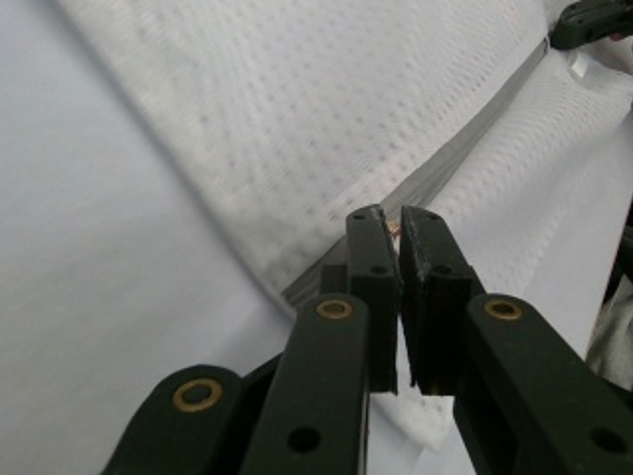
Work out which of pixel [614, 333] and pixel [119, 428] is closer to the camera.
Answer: Pixel [119, 428]
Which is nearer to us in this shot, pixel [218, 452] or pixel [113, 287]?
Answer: Pixel [218, 452]
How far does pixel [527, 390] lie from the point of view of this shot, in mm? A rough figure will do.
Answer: Around 53 millimeters
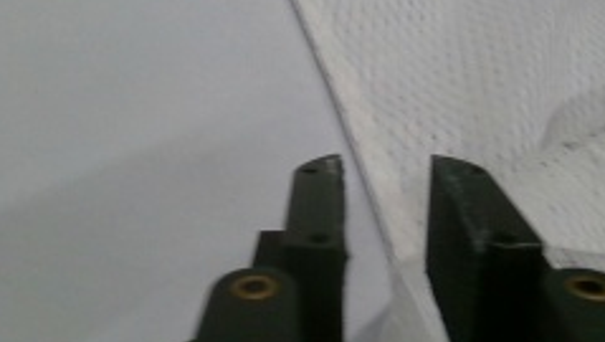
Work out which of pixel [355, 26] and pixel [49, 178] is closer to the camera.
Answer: Pixel [49, 178]
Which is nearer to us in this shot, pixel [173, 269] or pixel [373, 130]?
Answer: Pixel [173, 269]
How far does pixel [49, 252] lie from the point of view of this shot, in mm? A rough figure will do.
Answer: Around 144 millimeters
